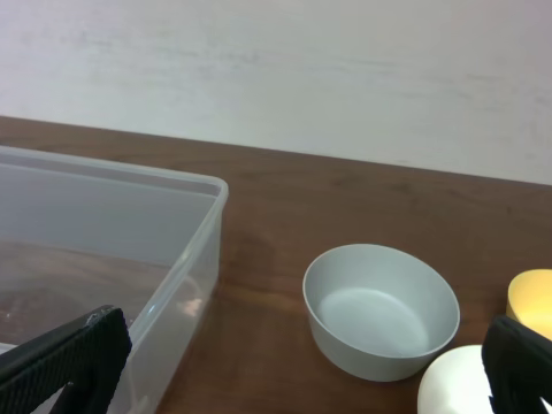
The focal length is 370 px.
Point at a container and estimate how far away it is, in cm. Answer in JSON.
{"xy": [381, 299], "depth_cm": 34.4}
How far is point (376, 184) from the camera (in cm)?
54.2
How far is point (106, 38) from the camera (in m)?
0.56
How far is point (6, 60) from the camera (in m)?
0.60
